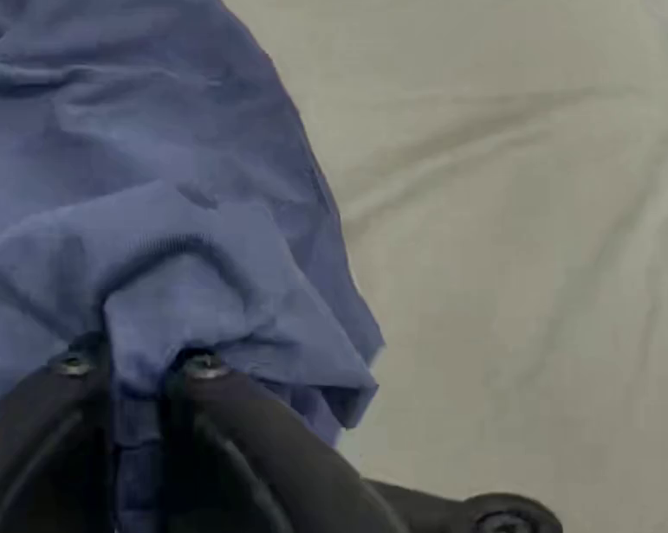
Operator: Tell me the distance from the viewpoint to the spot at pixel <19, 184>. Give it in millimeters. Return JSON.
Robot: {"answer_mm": 190}
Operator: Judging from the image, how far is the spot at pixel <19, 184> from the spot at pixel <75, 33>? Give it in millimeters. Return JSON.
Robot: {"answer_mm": 91}
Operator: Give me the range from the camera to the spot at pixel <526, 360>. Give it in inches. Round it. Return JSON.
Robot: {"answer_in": 9}
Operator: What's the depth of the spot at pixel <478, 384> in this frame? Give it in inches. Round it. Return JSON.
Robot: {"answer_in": 9}
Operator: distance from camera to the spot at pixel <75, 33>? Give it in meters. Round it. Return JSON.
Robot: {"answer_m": 0.21}
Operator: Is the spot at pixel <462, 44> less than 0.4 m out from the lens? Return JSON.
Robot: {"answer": true}
